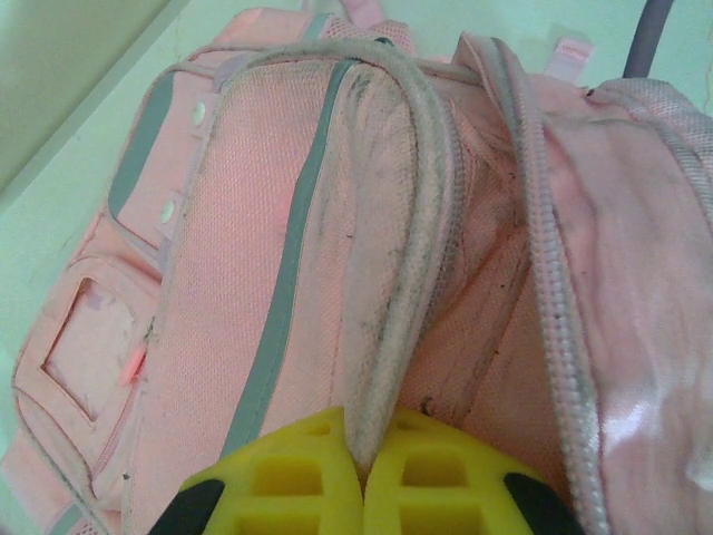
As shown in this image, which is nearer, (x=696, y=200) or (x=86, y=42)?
(x=696, y=200)

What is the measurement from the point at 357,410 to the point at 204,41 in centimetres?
41.1

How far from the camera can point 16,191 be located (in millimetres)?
395

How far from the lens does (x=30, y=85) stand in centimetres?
37.7

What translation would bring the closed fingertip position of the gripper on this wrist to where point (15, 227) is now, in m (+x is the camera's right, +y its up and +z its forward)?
(-0.304, 0.069, 0.290)

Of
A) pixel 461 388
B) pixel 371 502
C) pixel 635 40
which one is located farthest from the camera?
pixel 635 40

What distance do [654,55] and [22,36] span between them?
1.618ft

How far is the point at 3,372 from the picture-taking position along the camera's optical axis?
0.357 meters

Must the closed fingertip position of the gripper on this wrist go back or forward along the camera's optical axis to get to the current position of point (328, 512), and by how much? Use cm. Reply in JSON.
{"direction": "back", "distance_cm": 3.7}

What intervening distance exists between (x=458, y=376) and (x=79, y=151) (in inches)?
16.62

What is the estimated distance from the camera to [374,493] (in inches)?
2.37

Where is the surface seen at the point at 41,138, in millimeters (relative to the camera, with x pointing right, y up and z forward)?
(-295, 120, 405)

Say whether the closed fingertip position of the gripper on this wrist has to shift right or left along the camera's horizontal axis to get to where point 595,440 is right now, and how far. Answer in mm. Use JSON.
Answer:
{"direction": "right", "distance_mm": 31}

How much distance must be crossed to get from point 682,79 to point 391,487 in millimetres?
382

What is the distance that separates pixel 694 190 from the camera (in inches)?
2.80

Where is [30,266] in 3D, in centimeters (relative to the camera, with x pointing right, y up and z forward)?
(-28.1, 0.0, 37.3)

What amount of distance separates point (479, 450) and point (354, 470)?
21mm

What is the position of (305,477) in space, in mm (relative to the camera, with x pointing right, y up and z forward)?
(-8, -34, 71)

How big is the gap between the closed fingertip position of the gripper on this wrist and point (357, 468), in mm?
27

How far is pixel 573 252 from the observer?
67mm

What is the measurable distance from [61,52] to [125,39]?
0.056 m

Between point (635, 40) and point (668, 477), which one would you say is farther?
point (635, 40)

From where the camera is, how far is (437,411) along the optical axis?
85 mm

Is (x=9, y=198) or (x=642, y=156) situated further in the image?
(x=9, y=198)

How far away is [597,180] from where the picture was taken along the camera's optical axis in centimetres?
7.2

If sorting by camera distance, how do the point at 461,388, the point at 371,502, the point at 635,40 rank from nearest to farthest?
1. the point at 371,502
2. the point at 461,388
3. the point at 635,40

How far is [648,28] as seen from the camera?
1.070 feet
